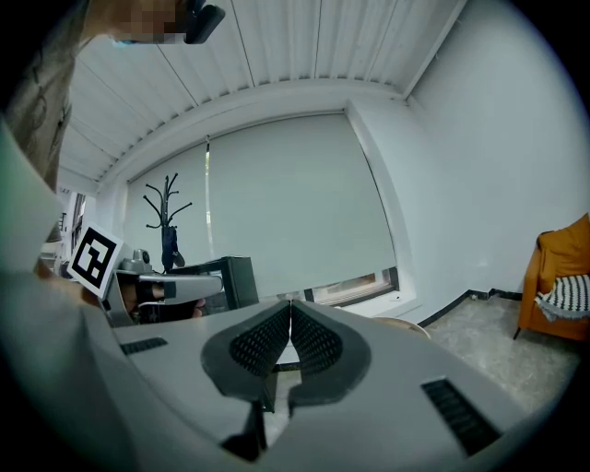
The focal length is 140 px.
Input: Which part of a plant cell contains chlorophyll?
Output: The chloroplasts
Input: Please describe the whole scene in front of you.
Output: This is a wide, fisheye view of a room with pale walls, a ribbed white ceiling and a large window covered by a blind. A dark coat rack stands on the left and an orange armchair sits on the right. My dark gripper fingers are in the foreground.
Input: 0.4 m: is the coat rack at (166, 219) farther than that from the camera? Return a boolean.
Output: true
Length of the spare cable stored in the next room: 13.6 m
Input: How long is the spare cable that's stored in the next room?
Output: The spare cable is 13.6 m long.
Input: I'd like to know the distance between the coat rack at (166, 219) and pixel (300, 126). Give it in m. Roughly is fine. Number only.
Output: 1.6
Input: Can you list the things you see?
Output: I can see my gripper, a black coat rack, a large window blind, a dark cabinet, a black-and-white square marker and an orange armchair with a striped cushion or cloth.
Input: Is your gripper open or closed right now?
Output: My gripper looks closed, with the tips of its two fingers meeting.
